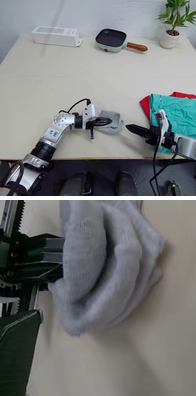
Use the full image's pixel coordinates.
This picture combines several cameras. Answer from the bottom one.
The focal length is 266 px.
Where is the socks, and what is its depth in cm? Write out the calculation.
Pixel: (103, 279)
Endpoints: (63, 263), (160, 234)
Size in the image = √((160 - 63)² + (263 - 234)²) = 101 px
True size ≈ 5.6 cm
Depth = focal length × true size / size in the image = 266 × 5.6 / 101 = 14.7 cm
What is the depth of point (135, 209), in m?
0.169
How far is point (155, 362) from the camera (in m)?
0.141
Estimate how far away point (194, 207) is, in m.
0.135
